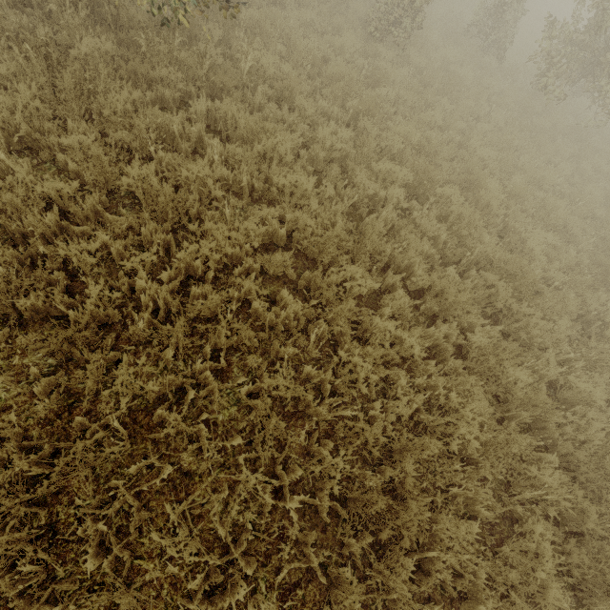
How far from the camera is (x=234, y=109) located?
4.83m

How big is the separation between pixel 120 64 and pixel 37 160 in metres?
2.09

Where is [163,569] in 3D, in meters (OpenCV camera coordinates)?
(-1.17, 2.19, 2.52)

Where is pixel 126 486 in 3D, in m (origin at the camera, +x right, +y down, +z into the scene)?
(-1.52, 1.54, 2.59)

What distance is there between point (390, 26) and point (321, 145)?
659 centimetres

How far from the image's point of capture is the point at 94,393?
9.73 ft

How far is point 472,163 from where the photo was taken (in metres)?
7.00

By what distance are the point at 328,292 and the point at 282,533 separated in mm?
2634

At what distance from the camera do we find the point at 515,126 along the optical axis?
31.2 ft

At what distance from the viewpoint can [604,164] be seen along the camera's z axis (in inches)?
366

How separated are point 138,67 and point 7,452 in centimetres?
540

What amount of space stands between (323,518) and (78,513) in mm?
2160

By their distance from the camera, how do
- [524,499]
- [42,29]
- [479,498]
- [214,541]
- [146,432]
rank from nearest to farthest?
1. [214,541]
2. [146,432]
3. [479,498]
4. [524,499]
5. [42,29]

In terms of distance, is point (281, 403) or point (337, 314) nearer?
point (281, 403)

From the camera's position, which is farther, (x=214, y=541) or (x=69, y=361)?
(x=69, y=361)

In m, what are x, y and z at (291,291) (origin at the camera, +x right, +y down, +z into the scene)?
(-0.19, -0.19, 4.26)

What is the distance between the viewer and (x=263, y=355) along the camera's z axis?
3.69 metres

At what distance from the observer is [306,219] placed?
4387 mm

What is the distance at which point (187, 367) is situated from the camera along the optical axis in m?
3.35

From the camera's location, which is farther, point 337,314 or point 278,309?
point 337,314

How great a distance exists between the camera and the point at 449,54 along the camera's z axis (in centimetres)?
1008

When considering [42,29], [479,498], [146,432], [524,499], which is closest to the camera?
[146,432]

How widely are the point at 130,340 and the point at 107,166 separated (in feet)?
7.43
